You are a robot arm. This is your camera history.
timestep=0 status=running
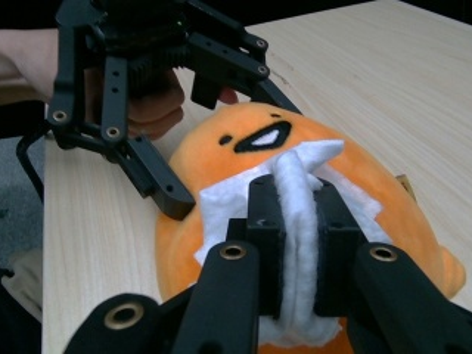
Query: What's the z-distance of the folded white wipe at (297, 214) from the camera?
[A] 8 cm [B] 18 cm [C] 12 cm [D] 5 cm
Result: [A]
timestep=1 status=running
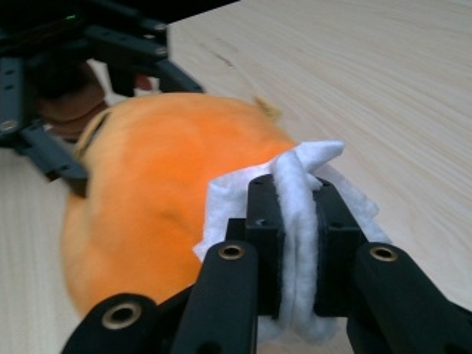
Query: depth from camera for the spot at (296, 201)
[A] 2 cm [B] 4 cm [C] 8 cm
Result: [C]
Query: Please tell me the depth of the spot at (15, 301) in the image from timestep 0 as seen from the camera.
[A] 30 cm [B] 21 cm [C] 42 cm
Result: [A]
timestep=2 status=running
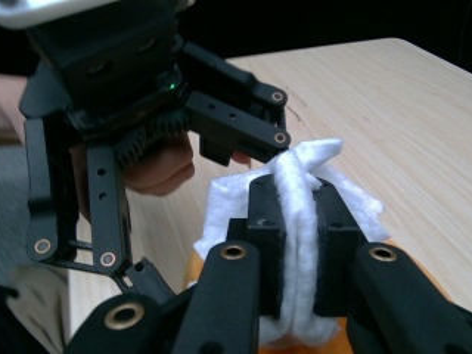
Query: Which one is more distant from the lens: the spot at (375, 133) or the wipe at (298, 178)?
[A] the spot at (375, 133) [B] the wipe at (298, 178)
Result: [A]
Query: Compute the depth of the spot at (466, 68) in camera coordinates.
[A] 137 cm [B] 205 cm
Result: [A]
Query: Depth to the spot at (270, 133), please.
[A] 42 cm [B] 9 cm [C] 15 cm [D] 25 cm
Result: [C]
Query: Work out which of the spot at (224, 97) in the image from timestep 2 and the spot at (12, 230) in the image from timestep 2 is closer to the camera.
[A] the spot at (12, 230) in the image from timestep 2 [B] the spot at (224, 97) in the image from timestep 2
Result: [B]
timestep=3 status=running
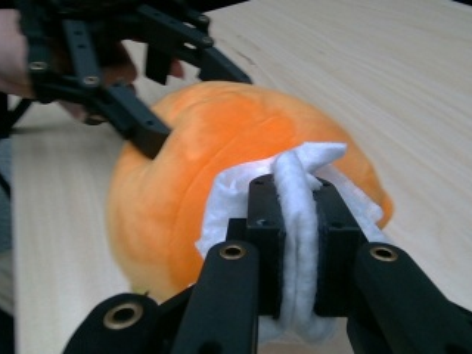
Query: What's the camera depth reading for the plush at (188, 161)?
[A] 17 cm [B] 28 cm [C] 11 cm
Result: [C]
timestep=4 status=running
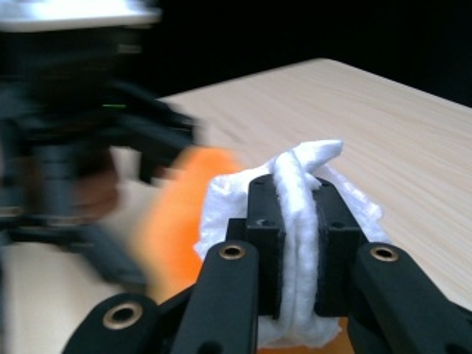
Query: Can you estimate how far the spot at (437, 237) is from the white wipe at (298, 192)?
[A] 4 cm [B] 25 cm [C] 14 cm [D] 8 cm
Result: [B]
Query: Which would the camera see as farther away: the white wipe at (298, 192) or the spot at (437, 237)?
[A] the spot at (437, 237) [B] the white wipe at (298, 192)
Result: [A]
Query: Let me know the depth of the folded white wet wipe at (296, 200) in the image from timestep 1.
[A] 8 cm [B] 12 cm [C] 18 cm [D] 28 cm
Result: [A]
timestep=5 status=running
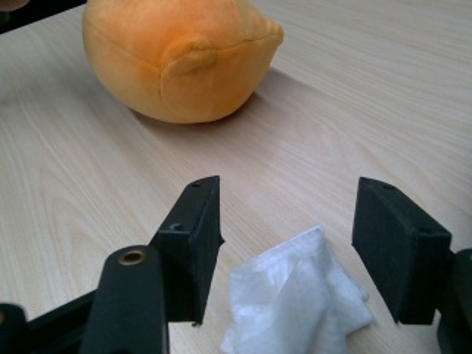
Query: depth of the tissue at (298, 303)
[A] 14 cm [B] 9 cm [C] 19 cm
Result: [A]
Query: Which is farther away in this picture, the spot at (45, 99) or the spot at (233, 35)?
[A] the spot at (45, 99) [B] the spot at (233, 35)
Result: [A]
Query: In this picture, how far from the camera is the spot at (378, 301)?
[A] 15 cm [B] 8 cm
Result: [A]
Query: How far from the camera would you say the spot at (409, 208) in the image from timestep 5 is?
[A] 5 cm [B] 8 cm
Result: [B]
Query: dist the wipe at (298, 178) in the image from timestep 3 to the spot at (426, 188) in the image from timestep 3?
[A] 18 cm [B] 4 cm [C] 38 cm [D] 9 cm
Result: [A]
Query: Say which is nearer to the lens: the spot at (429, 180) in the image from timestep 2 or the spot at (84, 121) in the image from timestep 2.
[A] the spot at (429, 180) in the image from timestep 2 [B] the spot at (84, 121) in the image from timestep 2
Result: [B]
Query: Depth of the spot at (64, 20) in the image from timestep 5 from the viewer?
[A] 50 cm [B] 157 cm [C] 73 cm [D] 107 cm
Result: [A]
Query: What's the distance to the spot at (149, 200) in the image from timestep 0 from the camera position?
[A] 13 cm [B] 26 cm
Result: [B]
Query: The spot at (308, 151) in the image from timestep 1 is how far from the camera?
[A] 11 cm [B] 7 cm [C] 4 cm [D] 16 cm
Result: [A]
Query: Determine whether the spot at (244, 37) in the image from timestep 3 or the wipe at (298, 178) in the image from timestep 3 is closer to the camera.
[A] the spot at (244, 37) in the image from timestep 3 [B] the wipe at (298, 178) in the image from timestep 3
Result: [B]
